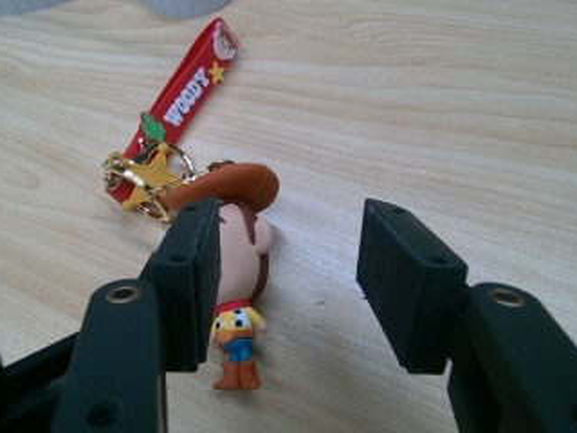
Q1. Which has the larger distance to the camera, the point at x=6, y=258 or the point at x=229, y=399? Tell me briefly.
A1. The point at x=6, y=258 lies farther out.

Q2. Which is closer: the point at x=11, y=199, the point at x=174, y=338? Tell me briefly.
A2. The point at x=174, y=338 is closest.

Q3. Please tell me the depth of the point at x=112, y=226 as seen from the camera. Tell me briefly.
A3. Its depth is about 6.1 in.

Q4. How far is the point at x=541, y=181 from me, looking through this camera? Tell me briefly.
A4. The depth is 6.4 in.

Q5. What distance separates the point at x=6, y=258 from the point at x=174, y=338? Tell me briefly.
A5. approx 4.6 in

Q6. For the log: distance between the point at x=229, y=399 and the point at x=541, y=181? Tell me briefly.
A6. Just about 5.7 in.

